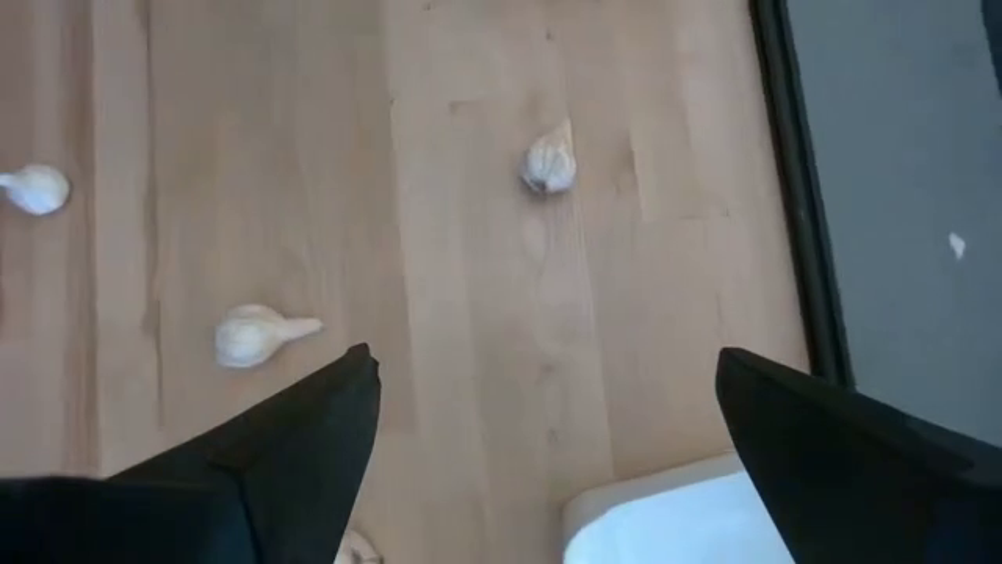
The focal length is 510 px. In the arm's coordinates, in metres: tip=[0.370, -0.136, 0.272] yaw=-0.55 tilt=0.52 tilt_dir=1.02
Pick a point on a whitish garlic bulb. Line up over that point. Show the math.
Whitish garlic bulb: at (255, 329)
Spot straight below the gripper: (517, 371)
Gap right in the image ≈ -0.180 m
Gap up in the image ≈ 0.027 m
Image right, in the arm's axes = (cos(yaw), sin(yaw)) = (cos(-0.55), sin(-0.55)) = (0.853, -0.523)
Image up, in the arm's axes = (-sin(yaw), cos(yaw)) = (0.523, 0.853)
Move = gap right · image right + gap up · image up = -0.180 · (0.853, -0.523) + 0.027 · (0.523, 0.853) = (-0.139, 0.117) m
Goal = tip + move = (0.370, -0.136) + (-0.139, 0.117) = (0.231, -0.019) m
Distance to move = √((-0.139)² + 0.117²) = 0.182 m
Lined up before the move (within 0.02 m)? 0.182 ≥ 0.02, so no
